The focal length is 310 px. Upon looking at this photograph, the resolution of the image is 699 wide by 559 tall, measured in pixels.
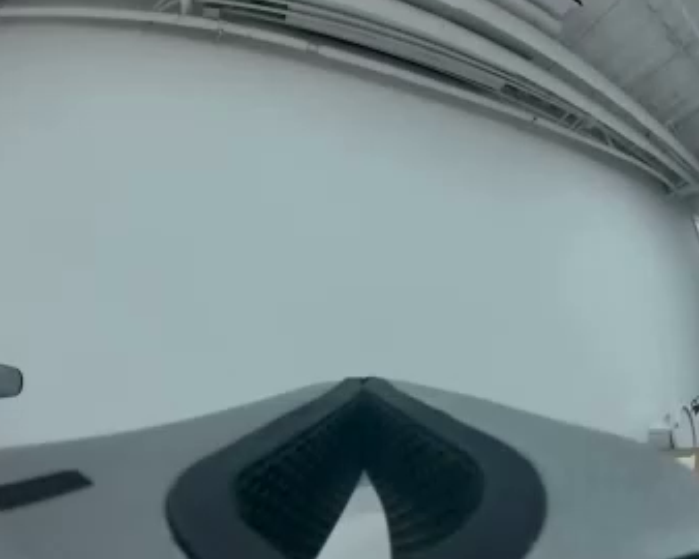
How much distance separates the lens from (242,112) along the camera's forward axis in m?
1.044

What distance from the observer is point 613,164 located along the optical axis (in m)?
2.016

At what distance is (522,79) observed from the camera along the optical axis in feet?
4.539

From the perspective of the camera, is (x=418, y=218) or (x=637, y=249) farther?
(x=637, y=249)

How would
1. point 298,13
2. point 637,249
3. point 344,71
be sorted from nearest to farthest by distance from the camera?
point 298,13, point 344,71, point 637,249

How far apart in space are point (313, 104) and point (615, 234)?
2039 millimetres

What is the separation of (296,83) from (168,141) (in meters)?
0.595

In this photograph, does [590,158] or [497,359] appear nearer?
[497,359]

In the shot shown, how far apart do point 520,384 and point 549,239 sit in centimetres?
75.4

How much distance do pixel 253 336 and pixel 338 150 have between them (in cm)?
74.3

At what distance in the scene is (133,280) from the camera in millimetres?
793

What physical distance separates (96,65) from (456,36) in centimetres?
155.6

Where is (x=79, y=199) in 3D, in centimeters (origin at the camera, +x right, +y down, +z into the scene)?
(-84.8, -21.7, 78.6)

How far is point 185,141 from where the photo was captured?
3.093 ft

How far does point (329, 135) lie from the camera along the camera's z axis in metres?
1.138

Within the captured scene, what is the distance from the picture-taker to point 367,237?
1.063 meters

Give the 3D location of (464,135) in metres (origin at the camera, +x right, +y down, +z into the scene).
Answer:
(0.586, -0.719, 1.411)

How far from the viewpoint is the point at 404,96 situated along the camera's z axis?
4.447 feet

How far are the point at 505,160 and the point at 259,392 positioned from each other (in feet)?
5.112

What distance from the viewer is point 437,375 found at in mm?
1001

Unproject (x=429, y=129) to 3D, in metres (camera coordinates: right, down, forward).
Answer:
(0.379, -0.705, 1.338)

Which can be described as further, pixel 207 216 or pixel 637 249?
pixel 637 249

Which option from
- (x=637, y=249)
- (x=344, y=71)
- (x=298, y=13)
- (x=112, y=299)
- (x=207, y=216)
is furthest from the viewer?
(x=637, y=249)
